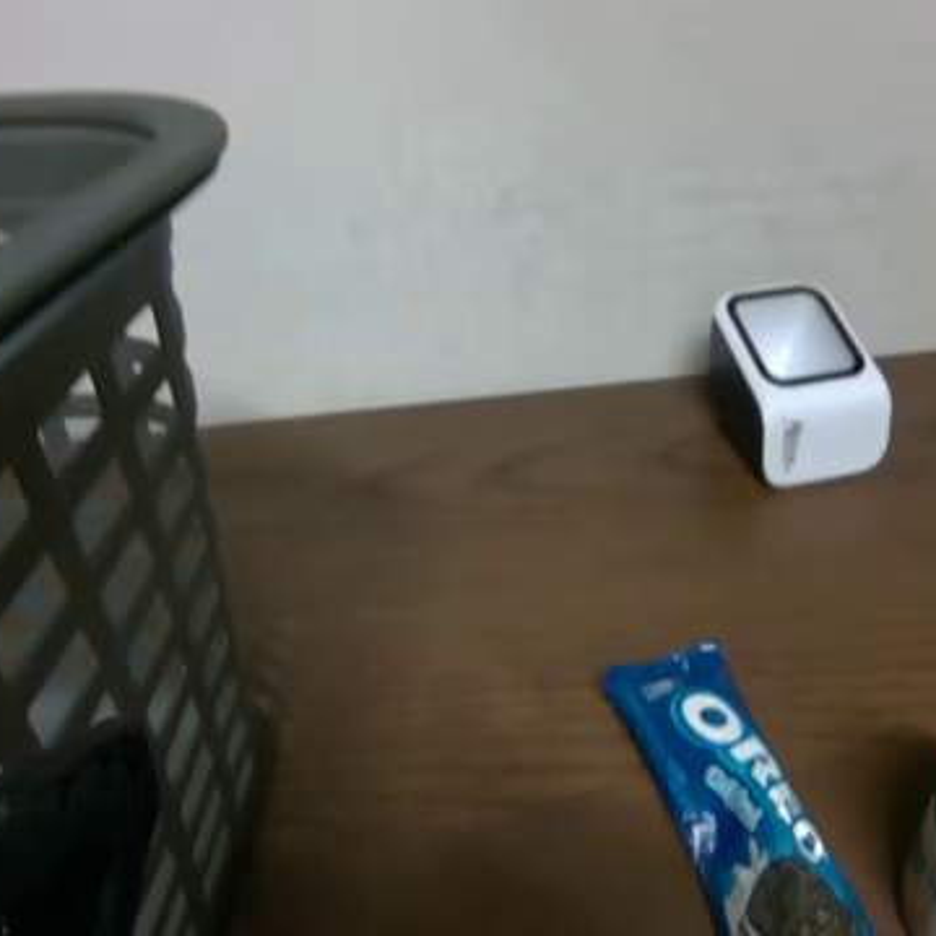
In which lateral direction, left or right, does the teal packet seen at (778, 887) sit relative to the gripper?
I'd say right.
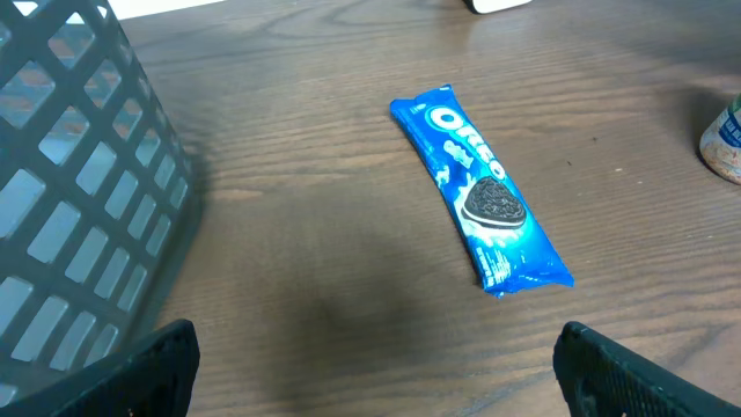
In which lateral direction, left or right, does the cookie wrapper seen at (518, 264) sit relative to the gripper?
I'd say right.
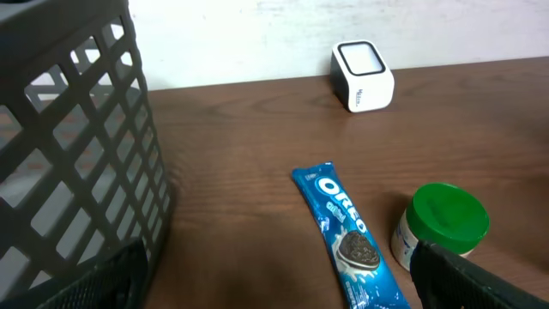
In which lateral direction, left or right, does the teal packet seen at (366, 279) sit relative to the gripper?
I'd say right.
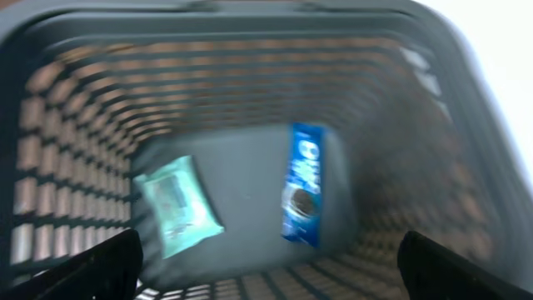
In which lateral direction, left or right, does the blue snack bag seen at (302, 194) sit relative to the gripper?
I'd say right.
